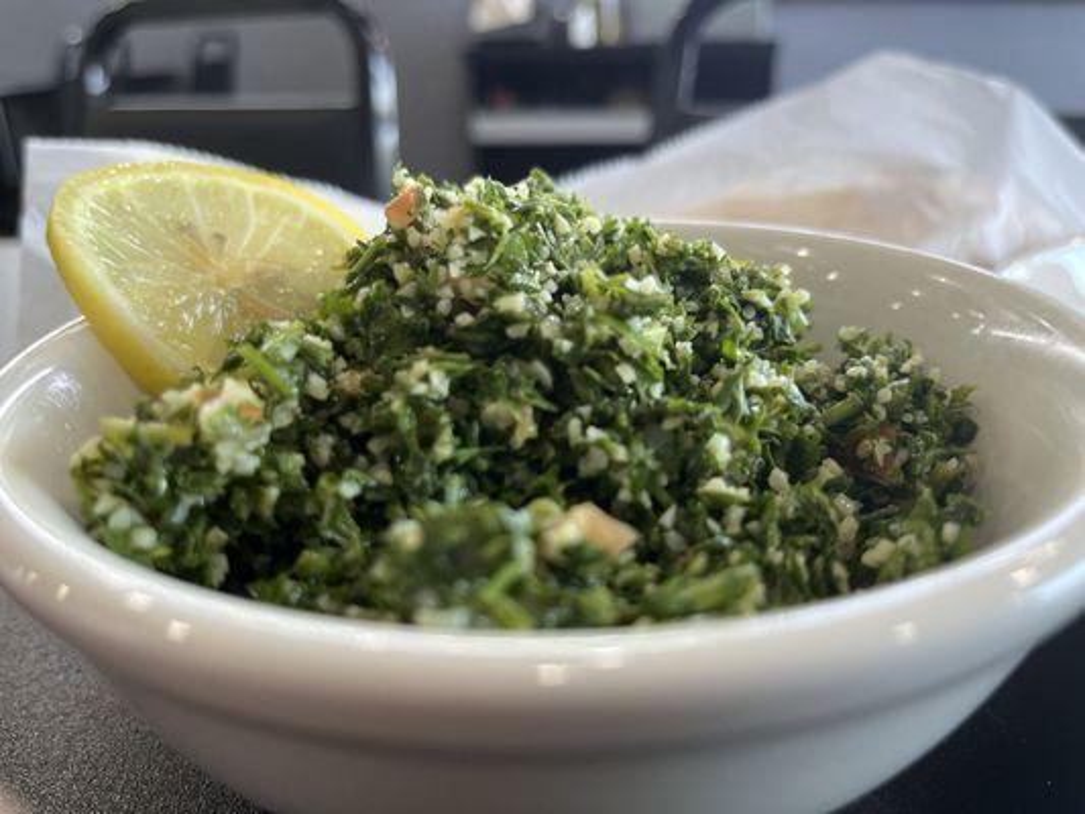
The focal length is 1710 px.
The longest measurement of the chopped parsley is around 12.5 cm.
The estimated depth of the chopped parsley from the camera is 23.7 cm.
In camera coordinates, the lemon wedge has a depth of 28.1 cm.
